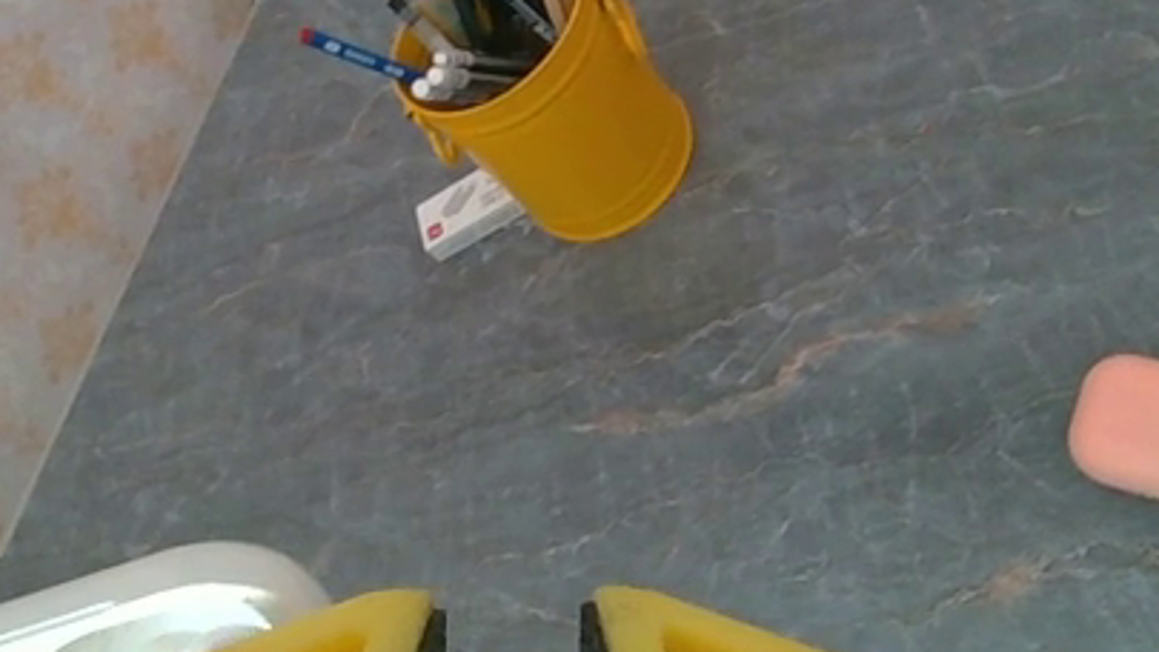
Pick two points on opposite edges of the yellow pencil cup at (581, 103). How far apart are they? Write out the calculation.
Actual span ≈ 8.5 cm
Edge pixels: (495, 172), (648, 52)
Span in the image = √((648 − 495)² + (172 − 52)²) = 194 px
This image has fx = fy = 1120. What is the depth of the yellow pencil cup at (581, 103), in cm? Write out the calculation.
Distance = focal length × actual span / span in the image = 1120 × 8.5 / 194 = 49.1 cm
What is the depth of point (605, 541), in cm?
45.6
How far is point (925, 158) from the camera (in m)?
0.465
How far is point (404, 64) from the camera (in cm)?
49.7
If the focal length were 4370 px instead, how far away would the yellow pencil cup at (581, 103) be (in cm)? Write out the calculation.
Distance = focal length × actual span / span in the image = 4370 × 8.5 / 194 = 191.5 cm
